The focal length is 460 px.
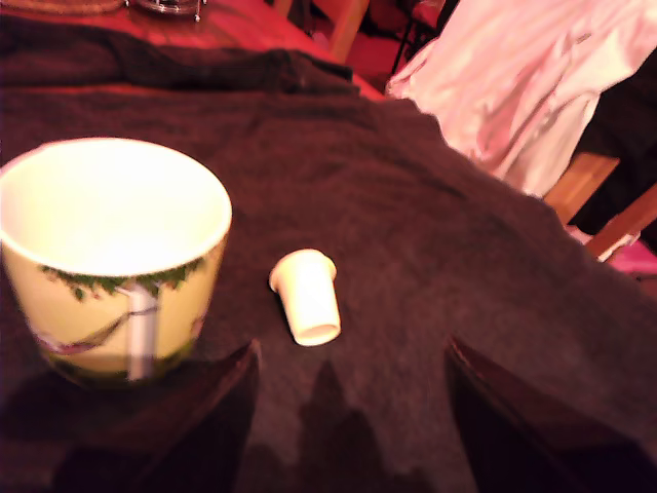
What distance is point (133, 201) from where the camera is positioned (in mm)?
213

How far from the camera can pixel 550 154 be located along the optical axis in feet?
1.717

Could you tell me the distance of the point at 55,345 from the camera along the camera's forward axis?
17.9 centimetres

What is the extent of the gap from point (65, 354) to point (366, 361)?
0.138 metres

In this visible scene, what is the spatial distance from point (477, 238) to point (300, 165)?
14.9 centimetres

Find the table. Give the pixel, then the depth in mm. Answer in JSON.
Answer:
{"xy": [410, 206], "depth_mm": 359}

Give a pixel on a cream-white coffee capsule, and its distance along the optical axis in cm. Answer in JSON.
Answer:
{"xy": [305, 297], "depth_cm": 23.5}

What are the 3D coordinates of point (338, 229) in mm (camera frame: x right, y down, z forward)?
(5, -14, 316)

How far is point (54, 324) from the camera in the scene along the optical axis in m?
0.168

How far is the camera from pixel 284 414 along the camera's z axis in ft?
0.689

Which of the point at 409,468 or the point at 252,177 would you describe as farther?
the point at 252,177

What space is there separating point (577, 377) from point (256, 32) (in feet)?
1.830

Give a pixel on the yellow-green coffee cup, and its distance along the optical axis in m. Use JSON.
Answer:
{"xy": [108, 257], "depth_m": 0.219}

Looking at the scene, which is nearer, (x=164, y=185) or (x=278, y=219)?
(x=164, y=185)

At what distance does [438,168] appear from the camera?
416 millimetres

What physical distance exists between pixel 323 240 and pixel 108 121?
0.635ft

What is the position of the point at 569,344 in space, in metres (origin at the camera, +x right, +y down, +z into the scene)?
(0.146, 0.058, 0.287)

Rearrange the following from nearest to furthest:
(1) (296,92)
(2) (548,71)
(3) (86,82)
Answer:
(3) (86,82), (1) (296,92), (2) (548,71)

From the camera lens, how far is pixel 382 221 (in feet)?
1.101

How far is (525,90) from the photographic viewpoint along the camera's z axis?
0.548 metres
